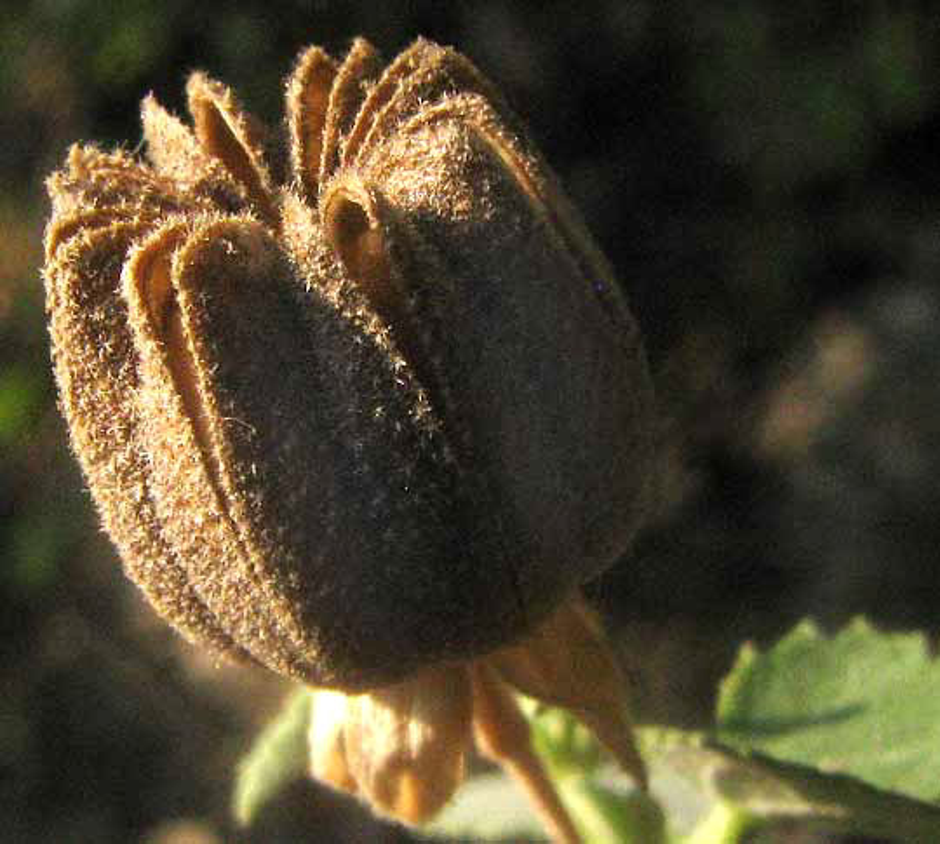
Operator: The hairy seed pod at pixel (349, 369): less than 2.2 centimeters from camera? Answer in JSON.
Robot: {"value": false}
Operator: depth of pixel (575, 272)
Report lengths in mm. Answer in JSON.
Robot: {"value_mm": 54}
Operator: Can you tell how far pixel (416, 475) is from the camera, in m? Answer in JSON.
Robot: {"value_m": 0.053}
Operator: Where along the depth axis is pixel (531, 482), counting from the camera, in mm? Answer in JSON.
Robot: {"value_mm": 53}
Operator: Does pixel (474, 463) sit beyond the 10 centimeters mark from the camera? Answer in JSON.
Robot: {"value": false}
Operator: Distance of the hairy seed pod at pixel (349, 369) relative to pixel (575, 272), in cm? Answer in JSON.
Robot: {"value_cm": 0.6}
